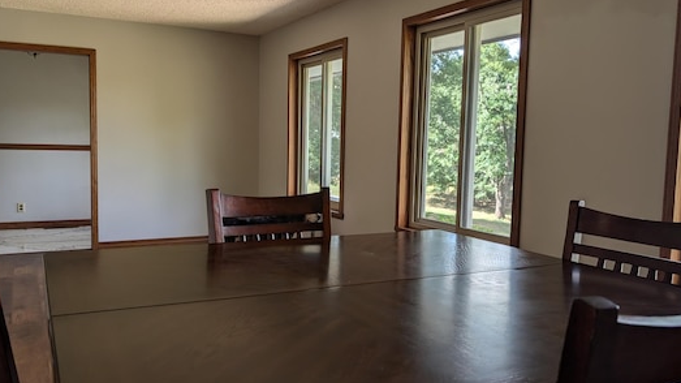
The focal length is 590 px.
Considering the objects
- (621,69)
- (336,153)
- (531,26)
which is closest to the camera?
(621,69)

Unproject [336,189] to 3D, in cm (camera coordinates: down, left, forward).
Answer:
(-2, 3, 529)

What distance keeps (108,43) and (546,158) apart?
4.62 metres

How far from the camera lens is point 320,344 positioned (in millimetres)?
978

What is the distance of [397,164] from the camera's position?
4190 mm

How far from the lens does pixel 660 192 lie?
2417 mm

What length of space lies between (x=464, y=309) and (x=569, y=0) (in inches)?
85.9

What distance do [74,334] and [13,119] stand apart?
24.8 ft

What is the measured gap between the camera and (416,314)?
1169 mm

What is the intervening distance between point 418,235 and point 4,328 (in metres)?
1.43

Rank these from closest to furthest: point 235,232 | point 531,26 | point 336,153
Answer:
point 235,232, point 531,26, point 336,153

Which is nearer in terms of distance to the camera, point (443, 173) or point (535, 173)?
point (535, 173)

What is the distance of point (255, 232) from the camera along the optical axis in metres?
2.08

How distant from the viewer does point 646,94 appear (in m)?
2.48

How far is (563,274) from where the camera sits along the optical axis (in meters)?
1.59

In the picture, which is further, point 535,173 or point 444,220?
point 444,220

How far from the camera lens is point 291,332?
1040mm

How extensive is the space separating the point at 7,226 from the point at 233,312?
7416 mm

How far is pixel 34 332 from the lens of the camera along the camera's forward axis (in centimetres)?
341

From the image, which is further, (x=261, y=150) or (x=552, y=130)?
(x=261, y=150)

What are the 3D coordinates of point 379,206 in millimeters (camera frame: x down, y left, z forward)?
(113, -293, 4417)

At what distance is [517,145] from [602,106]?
55cm

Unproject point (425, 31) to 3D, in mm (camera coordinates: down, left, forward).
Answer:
(-1085, -577, 4030)
